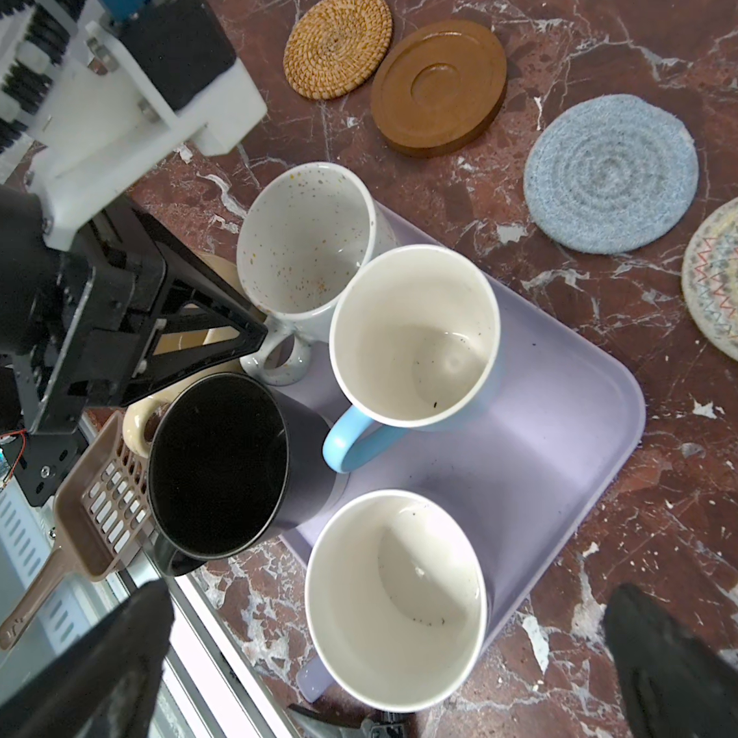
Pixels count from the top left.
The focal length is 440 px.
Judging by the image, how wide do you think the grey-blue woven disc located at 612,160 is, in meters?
0.106 meters
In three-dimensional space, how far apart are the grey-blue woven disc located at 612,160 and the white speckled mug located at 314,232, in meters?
0.206 meters
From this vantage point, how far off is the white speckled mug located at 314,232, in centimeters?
30.1 centimeters
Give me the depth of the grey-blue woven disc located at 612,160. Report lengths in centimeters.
29.5 centimeters
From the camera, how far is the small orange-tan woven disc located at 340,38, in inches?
15.8 inches
